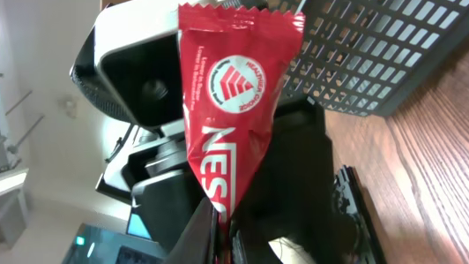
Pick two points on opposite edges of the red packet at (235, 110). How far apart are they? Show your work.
True size ≈ 5.6 cm
Opposite edges: (229, 218), (242, 8)
Size in pixels = √((242 − 229)² + (218 − 8)²) = 210 px
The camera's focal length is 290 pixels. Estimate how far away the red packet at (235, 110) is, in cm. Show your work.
Depth = focal length × true size / size in pixels = 290 × 5.6 / 210 = 7.7 cm
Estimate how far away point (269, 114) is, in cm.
8.0
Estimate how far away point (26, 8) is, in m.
2.57
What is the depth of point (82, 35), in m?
2.69
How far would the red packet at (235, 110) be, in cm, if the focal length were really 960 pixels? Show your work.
Depth = focal length × true size / size in pixels = 960 × 5.6 / 210 = 25.6 cm
